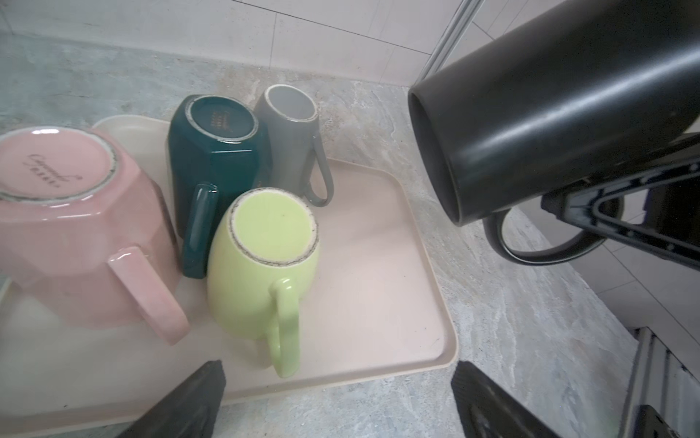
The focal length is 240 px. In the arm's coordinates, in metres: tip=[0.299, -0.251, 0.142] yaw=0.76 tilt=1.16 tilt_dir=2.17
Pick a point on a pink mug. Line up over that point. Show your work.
Pink mug: pixel (88, 236)
Going straight down, the gripper lands at: (273, 409)
Error right in the picture ~ -0.115 m
Error up in the picture ~ 0.054 m
Picture right, in the arm's axes = (cos(yaw), sin(yaw)) = (cos(0.76), sin(0.76)) = (0.725, 0.689)
Picture up, in the arm's axes = (-sin(yaw), cos(yaw)) = (-0.689, 0.725)
Move = error right * picture right + error up * picture up = -0.115 * (0.725, 0.689) + 0.054 * (-0.689, 0.725) = (-0.121, -0.040) m
Goal = tip + move = (0.299, -0.251) + (-0.121, -0.040) = (0.178, -0.291) m
Length of the move = sqrt((-0.121)**2 + (-0.040)**2) = 0.127 m
Already lined up (within 0.02 m)? 0.127 >= 0.02, so no
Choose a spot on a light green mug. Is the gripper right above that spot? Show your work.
Light green mug: pixel (263, 254)
Going straight down, the gripper lands at: (273, 409)
Error right in the picture ~ -0.035 m
Error up in the picture ~ 0.061 m
Picture right, in the arm's axes = (cos(yaw), sin(yaw)) = (cos(0.76), sin(0.76)) = (0.725, 0.689)
Picture up, in the arm's axes = (-sin(yaw), cos(yaw)) = (-0.689, 0.725)
Move = error right * picture right + error up * picture up = -0.035 * (0.725, 0.689) + 0.061 * (-0.689, 0.725) = (-0.067, 0.020) m
Goal = tip + move = (0.299, -0.251) + (-0.067, 0.020) = (0.232, -0.231) m
Length of the move = sqrt((-0.067)**2 + 0.020**2) = 0.070 m
Lined up (within 0.02 m)? 0.070 >= 0.02, so no
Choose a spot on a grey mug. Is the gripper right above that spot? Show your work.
Grey mug: pixel (285, 108)
Going straight down, the gripper lands at: (273, 409)
Error right in the picture ~ -0.042 m (measured parallel to the ground, though from here the point appears right of the landing spot)
Error up in the picture ~ 0.207 m
Picture right, in the arm's axes = (cos(yaw), sin(yaw)) = (cos(0.76), sin(0.76)) = (0.725, 0.689)
Picture up, in the arm's axes = (-sin(yaw), cos(yaw)) = (-0.689, 0.725)
Move = error right * picture right + error up * picture up = -0.042 * (0.725, 0.689) + 0.207 * (-0.689, 0.725) = (-0.173, 0.121) m
Goal = tip + move = (0.299, -0.251) + (-0.173, 0.121) = (0.126, -0.130) m
Length of the move = sqrt((-0.173)**2 + 0.121**2) = 0.211 m
Lined up (within 0.02 m)? 0.211 >= 0.02, so no
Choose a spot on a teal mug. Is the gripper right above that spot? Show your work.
Teal mug: pixel (220, 157)
Going straight down, the gripper lands at: (273, 409)
Error right in the picture ~ -0.075 m
Error up in the picture ~ 0.121 m
Picture right, in the arm's axes = (cos(yaw), sin(yaw)) = (cos(0.76), sin(0.76)) = (0.725, 0.689)
Picture up, in the arm's axes = (-sin(yaw), cos(yaw)) = (-0.689, 0.725)
Move = error right * picture right + error up * picture up = -0.075 * (0.725, 0.689) + 0.121 * (-0.689, 0.725) = (-0.138, 0.036) m
Goal = tip + move = (0.299, -0.251) + (-0.138, 0.036) = (0.161, -0.215) m
Length of the move = sqrt((-0.138)**2 + 0.036**2) = 0.143 m
Lined up (within 0.02 m)? 0.143 >= 0.02, so no
